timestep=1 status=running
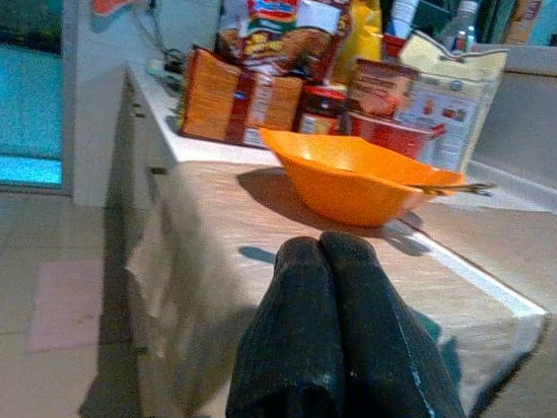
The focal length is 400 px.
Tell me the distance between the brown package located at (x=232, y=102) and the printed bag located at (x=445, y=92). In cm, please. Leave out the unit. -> 33.3
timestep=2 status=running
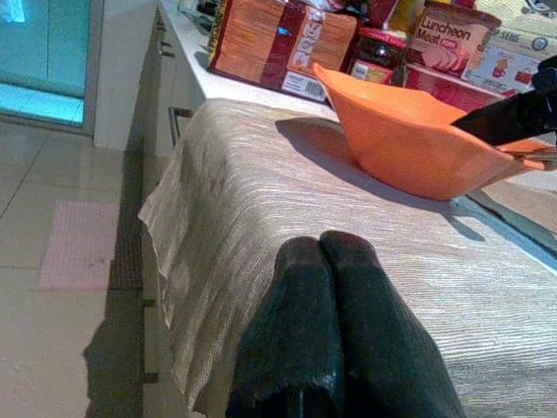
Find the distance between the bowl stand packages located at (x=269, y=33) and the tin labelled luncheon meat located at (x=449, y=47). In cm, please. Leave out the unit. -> 22.3
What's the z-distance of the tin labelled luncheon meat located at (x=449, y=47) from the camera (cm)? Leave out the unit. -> 48.8
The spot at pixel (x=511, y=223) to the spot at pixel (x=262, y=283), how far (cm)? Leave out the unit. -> 23.0
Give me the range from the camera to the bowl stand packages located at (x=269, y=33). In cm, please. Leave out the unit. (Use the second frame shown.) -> 48.8
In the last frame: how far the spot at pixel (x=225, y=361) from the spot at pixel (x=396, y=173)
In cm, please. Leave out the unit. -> 17.4
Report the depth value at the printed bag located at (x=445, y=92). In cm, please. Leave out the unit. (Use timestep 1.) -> 61.9
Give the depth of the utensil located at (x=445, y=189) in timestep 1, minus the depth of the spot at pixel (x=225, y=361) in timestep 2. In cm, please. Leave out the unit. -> 12.6
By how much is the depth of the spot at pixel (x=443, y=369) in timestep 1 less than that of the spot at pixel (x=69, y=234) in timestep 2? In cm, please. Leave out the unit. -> 115.4
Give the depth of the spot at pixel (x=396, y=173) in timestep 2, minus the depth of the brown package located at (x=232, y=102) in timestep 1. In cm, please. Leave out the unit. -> -29.2
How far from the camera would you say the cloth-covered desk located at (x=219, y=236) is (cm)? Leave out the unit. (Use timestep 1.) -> 29.5
